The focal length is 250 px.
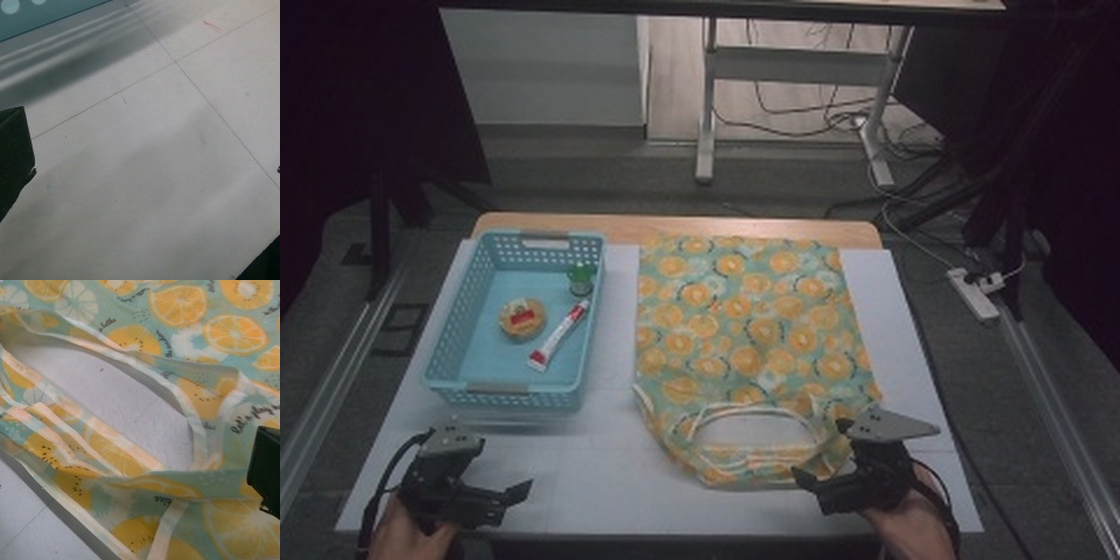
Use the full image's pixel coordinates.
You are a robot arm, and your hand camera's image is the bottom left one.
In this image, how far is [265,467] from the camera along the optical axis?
0.09m

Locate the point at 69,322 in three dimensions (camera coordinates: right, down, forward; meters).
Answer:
(-0.060, -0.084, 0.210)

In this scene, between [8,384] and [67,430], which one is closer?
[67,430]

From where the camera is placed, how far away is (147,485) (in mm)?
118

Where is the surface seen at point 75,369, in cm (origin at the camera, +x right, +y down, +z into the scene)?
(-5.3, -4.1, 20.1)

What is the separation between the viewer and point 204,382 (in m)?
0.19

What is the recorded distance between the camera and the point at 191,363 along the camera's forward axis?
19.4 cm

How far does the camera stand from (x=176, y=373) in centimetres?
19.9

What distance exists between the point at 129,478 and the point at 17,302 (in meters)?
0.19

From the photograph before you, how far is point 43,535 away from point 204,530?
8.4 centimetres

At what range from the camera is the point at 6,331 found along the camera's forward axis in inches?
8.19

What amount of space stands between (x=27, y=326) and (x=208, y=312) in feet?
0.52

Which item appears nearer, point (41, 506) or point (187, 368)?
point (41, 506)

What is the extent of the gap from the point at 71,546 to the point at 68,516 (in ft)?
0.05

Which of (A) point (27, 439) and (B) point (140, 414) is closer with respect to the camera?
(A) point (27, 439)

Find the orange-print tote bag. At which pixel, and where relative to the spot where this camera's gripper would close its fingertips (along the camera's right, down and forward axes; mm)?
(179, 397), offset (36, -23, 75)

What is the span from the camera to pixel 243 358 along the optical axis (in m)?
0.21

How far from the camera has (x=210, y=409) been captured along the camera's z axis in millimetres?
179
